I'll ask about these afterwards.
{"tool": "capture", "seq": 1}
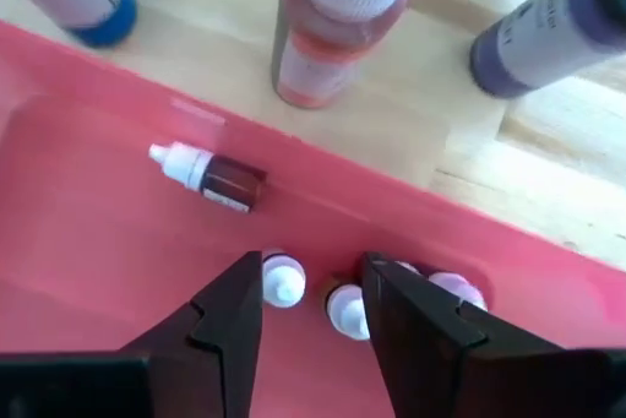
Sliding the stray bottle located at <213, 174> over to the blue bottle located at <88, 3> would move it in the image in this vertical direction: up.
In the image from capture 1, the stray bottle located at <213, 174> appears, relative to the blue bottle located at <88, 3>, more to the right.
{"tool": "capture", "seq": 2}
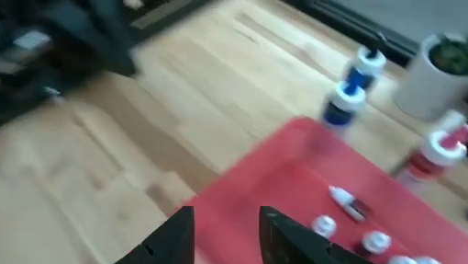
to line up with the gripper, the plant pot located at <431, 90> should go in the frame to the left.
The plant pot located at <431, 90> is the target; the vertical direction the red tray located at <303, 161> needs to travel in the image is up.
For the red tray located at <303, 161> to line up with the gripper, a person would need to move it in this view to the left.
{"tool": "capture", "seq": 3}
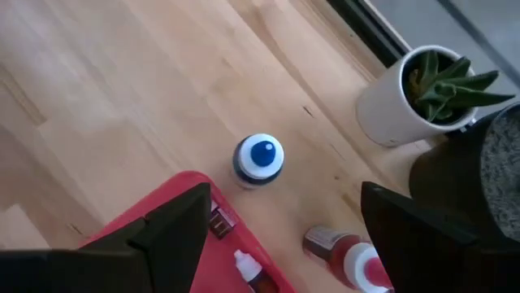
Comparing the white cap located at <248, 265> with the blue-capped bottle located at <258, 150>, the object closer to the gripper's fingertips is the blue-capped bottle.
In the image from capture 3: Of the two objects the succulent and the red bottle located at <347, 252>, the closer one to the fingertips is the red bottle.
